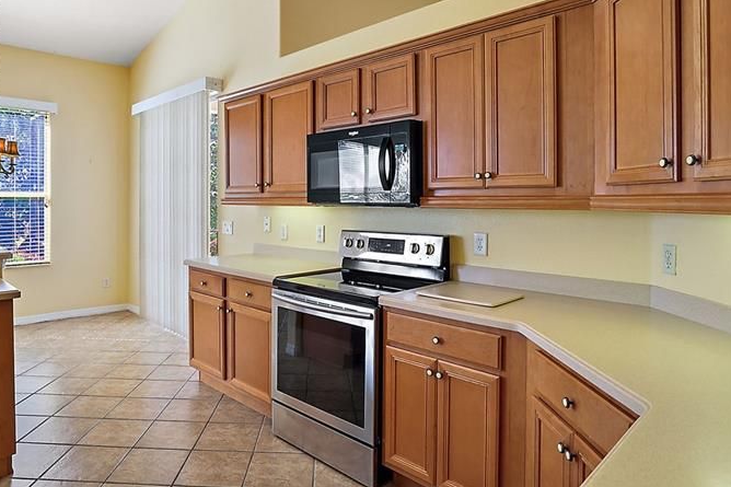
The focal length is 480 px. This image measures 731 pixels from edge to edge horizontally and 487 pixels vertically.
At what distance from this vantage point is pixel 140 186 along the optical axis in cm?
545

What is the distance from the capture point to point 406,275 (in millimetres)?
2800

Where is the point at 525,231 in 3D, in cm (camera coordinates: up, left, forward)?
(7, -77, 248)

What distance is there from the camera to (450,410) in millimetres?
2095

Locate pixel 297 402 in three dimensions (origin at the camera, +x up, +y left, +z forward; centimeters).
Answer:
(-87, 39, 270)

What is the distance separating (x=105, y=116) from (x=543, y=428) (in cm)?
578

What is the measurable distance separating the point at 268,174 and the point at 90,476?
6.68 ft

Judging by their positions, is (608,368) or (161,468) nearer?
(608,368)

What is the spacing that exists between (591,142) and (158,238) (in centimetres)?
448

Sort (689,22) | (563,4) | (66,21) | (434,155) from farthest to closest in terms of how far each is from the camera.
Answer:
(66,21)
(434,155)
(563,4)
(689,22)

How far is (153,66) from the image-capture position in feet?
17.0

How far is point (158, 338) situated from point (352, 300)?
3.26 meters

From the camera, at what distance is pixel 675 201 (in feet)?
4.93

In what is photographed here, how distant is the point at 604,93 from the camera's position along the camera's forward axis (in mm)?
1779

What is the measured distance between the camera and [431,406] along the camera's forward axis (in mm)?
2146

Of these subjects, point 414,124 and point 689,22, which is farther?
point 414,124

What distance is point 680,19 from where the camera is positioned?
4.70 ft

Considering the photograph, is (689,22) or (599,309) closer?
(689,22)

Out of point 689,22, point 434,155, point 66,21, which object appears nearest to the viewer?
point 689,22

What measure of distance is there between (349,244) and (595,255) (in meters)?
1.37

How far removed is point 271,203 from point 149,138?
276 centimetres

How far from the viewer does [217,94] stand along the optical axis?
4.14 meters

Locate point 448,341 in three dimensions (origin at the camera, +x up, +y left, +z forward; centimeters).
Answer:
(-40, -32, 205)
